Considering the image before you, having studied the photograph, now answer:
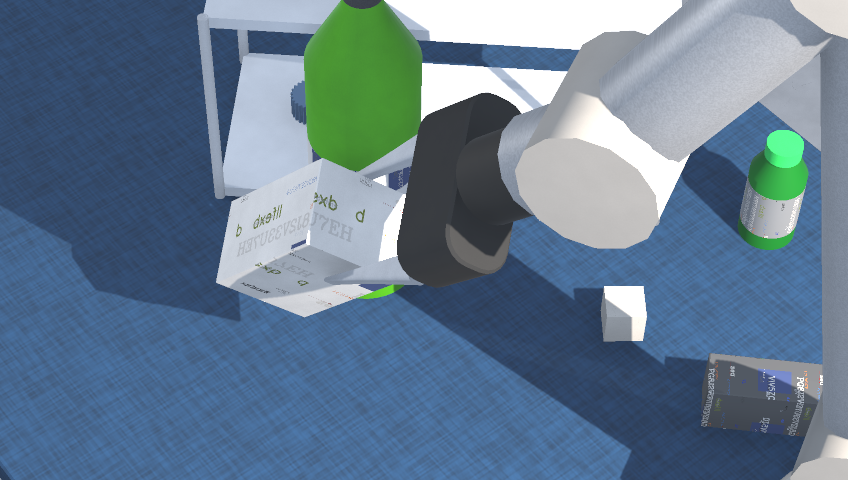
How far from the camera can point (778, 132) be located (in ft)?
5.138

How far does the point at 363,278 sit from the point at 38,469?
316mm

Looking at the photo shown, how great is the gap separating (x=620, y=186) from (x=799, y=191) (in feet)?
1.596

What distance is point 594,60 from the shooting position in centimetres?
116.5

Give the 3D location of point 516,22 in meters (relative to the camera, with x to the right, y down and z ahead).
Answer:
(0.072, -0.168, 1.497)

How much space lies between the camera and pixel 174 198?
5.415 ft

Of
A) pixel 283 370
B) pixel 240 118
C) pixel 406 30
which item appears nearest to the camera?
pixel 406 30

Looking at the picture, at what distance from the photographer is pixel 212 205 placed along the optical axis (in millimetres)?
1646

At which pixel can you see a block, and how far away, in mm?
(623, 313), 1537 mm

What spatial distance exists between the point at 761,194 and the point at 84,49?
2.065ft

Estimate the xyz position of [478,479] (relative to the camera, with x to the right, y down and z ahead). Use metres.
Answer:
(0.041, 0.182, 1.472)

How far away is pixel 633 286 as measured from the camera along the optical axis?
155.5 centimetres

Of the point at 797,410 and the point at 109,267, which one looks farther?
the point at 109,267

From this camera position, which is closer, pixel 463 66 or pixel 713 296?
pixel 713 296

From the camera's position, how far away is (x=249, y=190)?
1646 mm

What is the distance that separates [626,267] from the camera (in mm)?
1609

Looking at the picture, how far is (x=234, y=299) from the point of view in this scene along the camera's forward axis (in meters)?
1.581

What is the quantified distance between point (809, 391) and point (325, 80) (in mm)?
438

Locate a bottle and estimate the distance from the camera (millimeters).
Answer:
[774,192], 1569 millimeters
